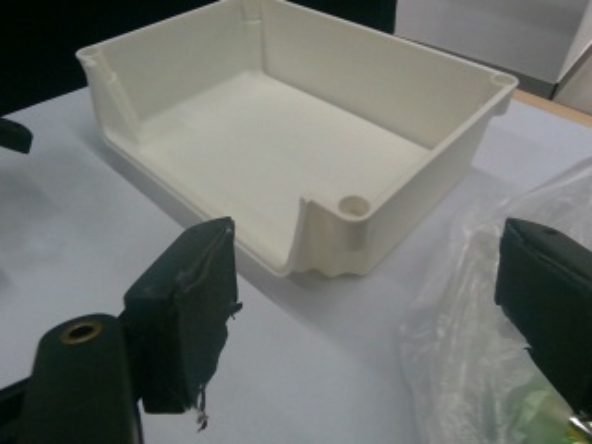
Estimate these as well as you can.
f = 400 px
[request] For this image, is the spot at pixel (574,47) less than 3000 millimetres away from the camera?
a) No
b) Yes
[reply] b) Yes
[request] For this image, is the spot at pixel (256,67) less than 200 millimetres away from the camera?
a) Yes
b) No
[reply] b) No
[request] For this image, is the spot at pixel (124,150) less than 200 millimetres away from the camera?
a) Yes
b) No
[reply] b) No
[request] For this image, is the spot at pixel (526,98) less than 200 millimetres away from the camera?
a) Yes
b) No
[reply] b) No
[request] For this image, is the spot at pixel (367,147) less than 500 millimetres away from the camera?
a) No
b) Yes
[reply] b) Yes
